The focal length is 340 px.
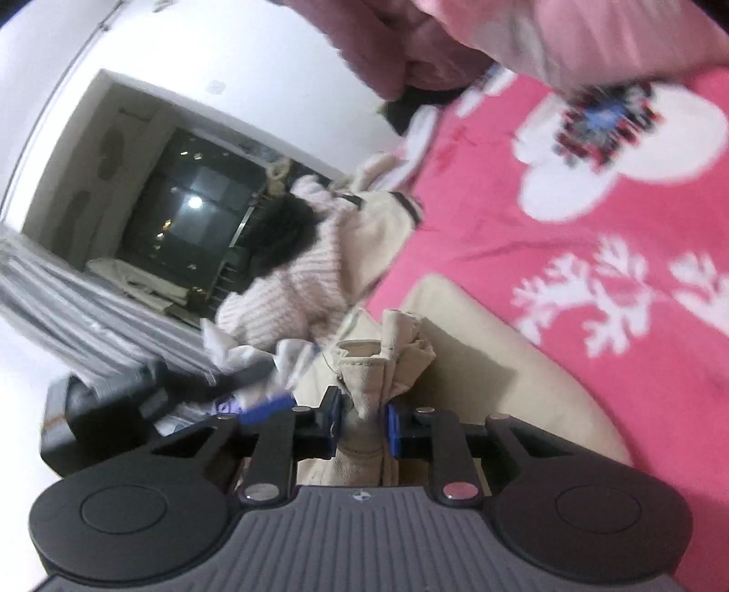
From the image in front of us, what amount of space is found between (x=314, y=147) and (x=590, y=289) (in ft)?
6.00

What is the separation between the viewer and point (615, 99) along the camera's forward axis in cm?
17.1

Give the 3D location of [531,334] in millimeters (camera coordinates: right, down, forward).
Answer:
(98, 13, 180)

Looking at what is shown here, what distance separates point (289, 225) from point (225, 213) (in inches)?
122.65

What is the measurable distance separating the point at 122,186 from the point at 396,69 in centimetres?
311.5

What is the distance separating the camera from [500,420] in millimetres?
85

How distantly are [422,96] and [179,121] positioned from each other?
330.4 cm

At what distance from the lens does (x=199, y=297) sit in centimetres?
309.9

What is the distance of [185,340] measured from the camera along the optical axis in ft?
5.45

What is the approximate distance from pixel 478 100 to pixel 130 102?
3.25m

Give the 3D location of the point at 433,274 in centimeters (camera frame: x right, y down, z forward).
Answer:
(6.6, -3.4, 30.9)

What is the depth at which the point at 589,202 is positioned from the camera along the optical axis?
0.18 m

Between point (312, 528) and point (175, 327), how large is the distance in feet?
6.17

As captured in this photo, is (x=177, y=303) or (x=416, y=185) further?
(x=177, y=303)

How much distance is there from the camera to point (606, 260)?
14.8cm

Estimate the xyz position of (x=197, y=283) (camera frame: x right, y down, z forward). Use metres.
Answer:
(-1.699, -0.288, 3.217)

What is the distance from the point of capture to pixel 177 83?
4.614 ft

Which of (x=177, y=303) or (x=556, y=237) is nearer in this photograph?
(x=556, y=237)

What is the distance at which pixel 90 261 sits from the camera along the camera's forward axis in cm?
232.1

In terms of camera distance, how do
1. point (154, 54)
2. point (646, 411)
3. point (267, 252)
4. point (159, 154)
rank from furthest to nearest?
point (159, 154)
point (154, 54)
point (267, 252)
point (646, 411)

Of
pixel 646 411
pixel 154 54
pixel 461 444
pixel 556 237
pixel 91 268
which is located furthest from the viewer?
pixel 91 268

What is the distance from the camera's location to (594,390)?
12.6 cm

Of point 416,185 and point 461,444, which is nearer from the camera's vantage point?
point 461,444
